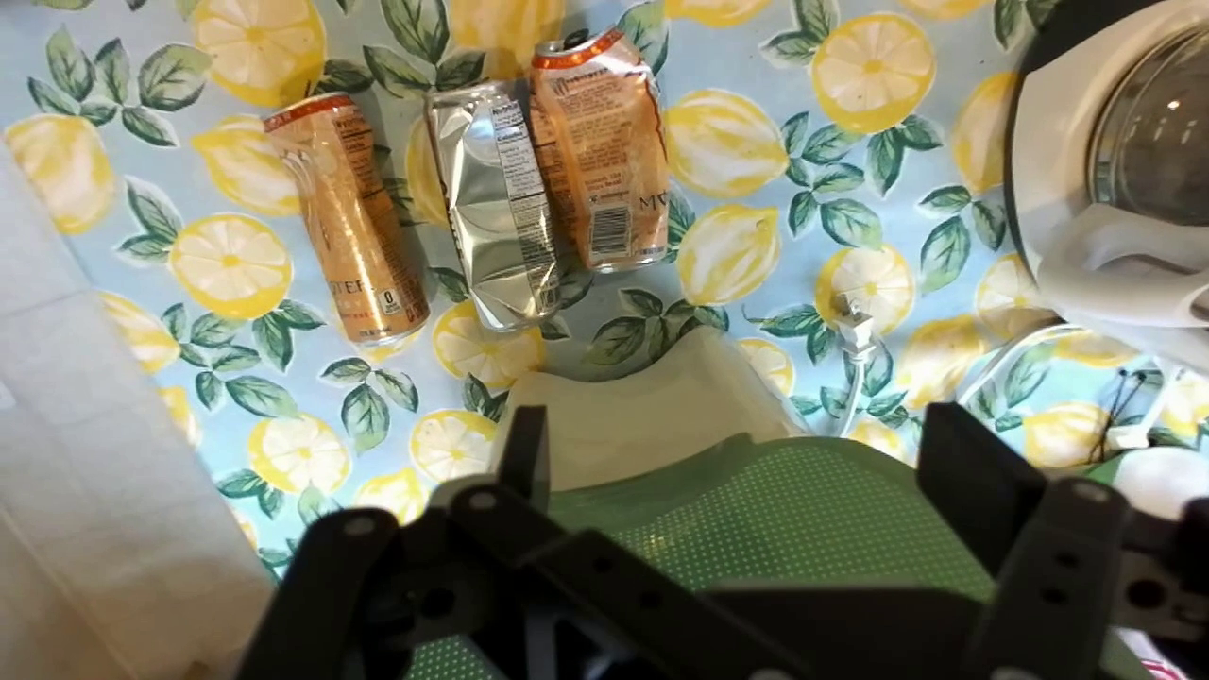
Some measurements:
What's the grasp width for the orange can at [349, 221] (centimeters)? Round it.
approx. 5cm
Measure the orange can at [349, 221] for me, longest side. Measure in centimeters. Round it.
approx. 15cm
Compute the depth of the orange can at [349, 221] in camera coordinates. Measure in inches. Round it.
approx. 17in
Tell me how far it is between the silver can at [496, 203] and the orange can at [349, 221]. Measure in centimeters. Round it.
approx. 9cm
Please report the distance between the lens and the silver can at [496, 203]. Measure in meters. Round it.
approx. 0.44m
